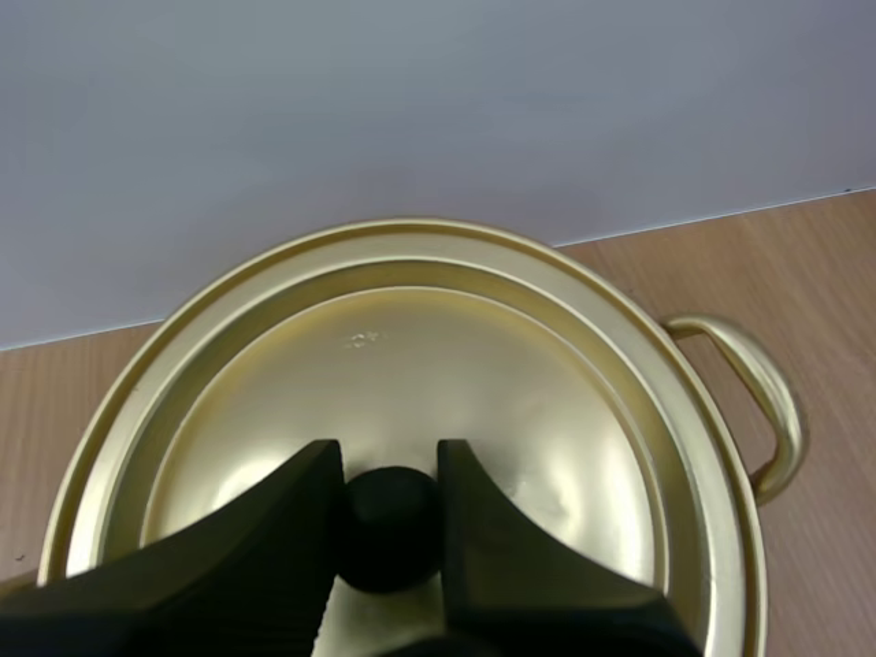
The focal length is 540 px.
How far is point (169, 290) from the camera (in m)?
0.218
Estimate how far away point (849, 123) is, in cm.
21.3
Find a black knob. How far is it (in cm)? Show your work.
Position in the image: (389, 534)
Edge pixels: (390, 467), (390, 591)
Apparent span = 591 - 467 = 124 px
True span ≈ 2.6 cm
Depth = focal length · true span / apparent span = 540 · 2.6 / 124 = 11.3 cm
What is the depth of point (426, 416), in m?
0.142
